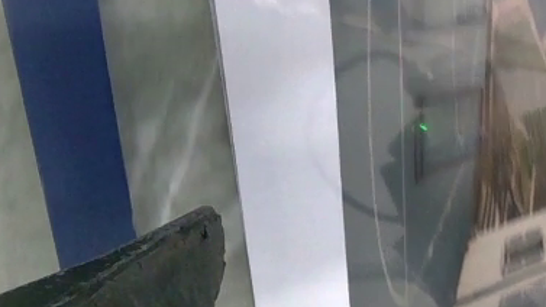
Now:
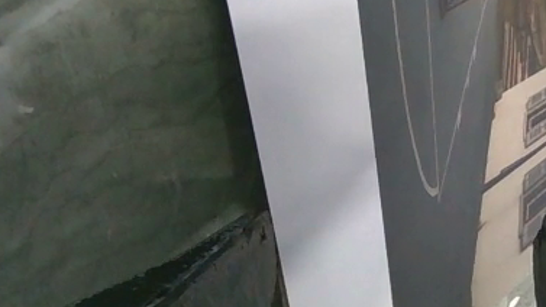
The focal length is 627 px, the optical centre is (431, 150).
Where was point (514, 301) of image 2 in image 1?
out of view
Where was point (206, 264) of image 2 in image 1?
on the gripper
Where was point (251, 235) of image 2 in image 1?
on the gripper
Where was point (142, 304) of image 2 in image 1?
on the gripper
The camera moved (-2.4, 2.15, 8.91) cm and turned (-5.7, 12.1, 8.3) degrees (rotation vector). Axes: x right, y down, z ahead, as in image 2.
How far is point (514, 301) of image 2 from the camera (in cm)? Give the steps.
Match in image 1: out of view, so can't triangulate
Estimated depth ≈ 29.6 cm
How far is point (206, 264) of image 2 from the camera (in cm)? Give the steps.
Match in image 1: it moves with the camera, so can't triangulate
Estimated depth ≈ 10.5 cm
